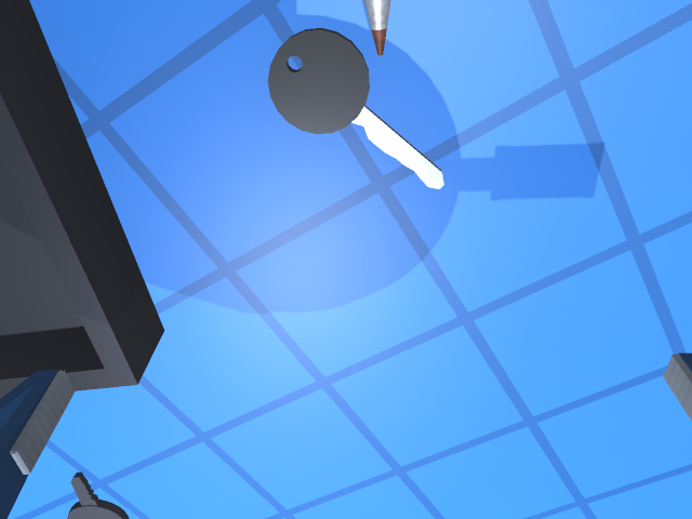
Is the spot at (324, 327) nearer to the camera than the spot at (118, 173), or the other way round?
the spot at (118, 173)
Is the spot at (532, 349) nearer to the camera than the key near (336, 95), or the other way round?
the key near (336, 95)
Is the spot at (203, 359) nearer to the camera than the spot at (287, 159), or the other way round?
the spot at (287, 159)
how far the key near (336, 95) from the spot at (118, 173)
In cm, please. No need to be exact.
7 centimetres
